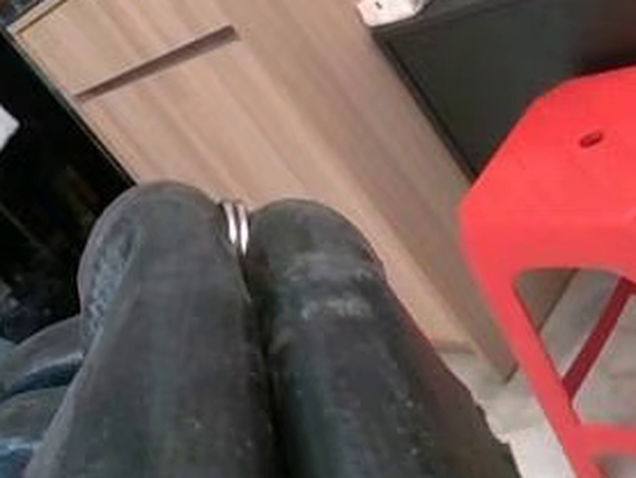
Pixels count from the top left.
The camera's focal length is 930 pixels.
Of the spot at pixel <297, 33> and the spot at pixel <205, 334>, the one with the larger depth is the spot at pixel <297, 33>.
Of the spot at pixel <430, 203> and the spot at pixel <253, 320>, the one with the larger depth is the spot at pixel <430, 203>.
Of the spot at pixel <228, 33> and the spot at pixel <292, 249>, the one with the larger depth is the spot at pixel <228, 33>.
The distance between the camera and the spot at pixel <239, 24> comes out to 1029 mm.
